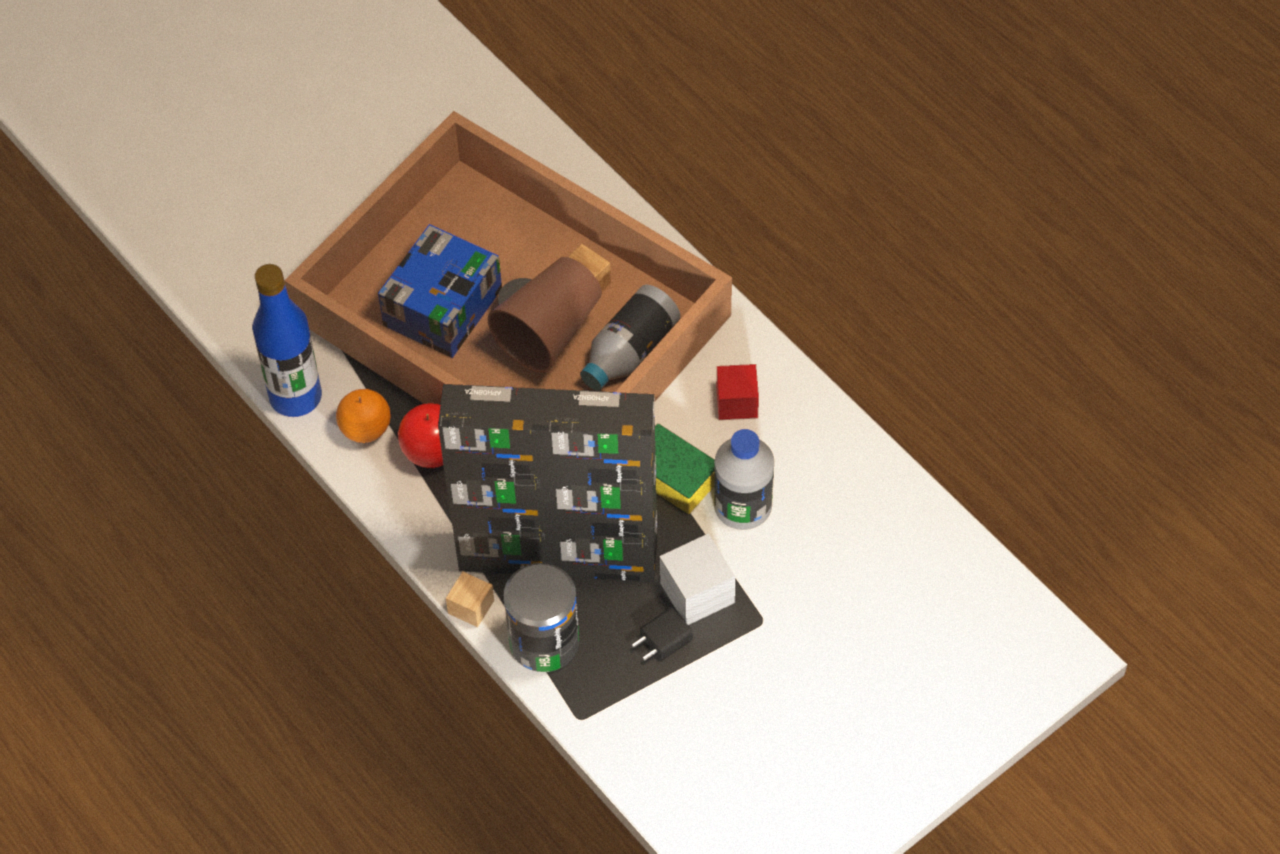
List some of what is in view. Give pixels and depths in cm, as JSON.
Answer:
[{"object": "can", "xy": [541, 617], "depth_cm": 280.8}]

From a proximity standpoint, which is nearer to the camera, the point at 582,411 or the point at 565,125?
the point at 582,411

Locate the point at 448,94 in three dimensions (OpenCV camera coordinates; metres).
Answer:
(-0.230, -0.400, 3.315)

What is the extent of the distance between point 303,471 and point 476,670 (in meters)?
0.42

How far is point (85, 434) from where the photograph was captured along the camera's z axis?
404.9cm

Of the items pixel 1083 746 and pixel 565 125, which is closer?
pixel 565 125

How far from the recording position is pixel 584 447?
2.73 metres

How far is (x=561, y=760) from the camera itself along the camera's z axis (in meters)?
3.76

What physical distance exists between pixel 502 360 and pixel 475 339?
4.3 centimetres

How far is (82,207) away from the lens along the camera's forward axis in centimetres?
323.3

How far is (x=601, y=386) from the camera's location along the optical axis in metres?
3.05

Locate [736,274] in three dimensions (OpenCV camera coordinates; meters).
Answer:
(0.146, -0.231, 4.184)

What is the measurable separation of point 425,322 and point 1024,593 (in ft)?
2.38

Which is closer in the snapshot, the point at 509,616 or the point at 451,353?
the point at 509,616

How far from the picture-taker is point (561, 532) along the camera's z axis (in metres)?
2.88

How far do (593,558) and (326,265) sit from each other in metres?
0.48

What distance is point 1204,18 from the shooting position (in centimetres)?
443.8

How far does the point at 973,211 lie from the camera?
4.24 m
